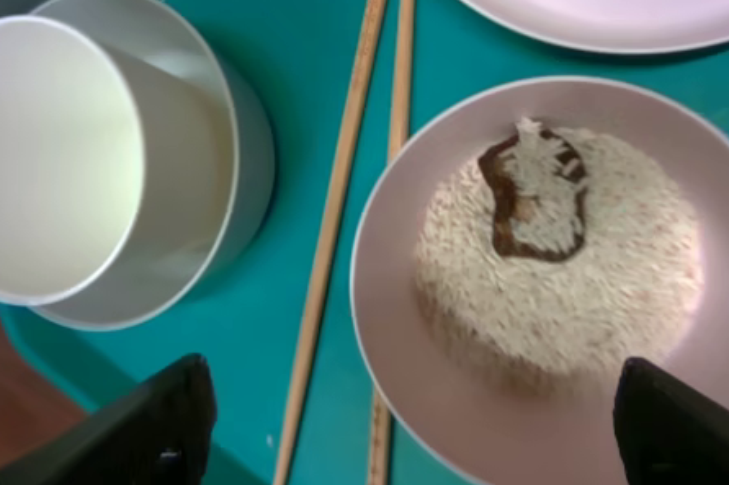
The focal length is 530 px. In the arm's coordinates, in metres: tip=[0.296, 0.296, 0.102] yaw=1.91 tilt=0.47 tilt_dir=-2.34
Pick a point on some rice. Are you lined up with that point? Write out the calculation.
Rice: at (538, 322)
Spot straight below the gripper: (471, 290)
Offset right in the picture ≈ 0.022 m
Offset up in the picture ≈ -0.010 m
Picture right, in the arm's axes = (cos(yaw), sin(yaw)) = (cos(1.91), sin(1.91)) = (-0.333, 0.943)
Picture up, in the arm's axes = (-sin(yaw), cos(yaw)) = (-0.943, -0.333)
Move = offset right × picture right + offset up × picture up = 0.022 × (-0.333, 0.943) + (-0.010) × (-0.943, -0.333) = (0.002, 0.024) m
Target = tip + move = (0.296, 0.296) + (0.002, 0.024) = (0.298, 0.320) m
Distance to move = √(0.002² + 0.024²) = 0.024 m
Lined up (within 0.02 m)? 0.024 ≥ 0.02, so no
